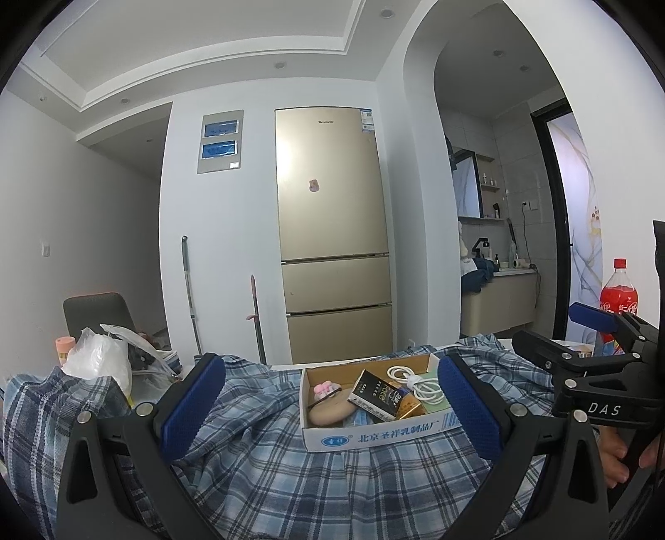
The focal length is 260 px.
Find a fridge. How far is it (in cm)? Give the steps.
Pixel: (333, 237)
Endpoints: (279, 237), (386, 229)
Size in the image = sqrt((386 - 279)^2 + (237 - 229)^2) = 107 px
Physical size ≈ 51.2 cm
Distance from the camera = focal length * physical size / size in the image = 260 * 51.2 / 107 = 124.4 cm
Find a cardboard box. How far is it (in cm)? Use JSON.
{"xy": [319, 439], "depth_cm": 24.9}
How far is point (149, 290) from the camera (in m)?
2.903
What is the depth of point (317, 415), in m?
0.295
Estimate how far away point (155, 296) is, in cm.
304.8
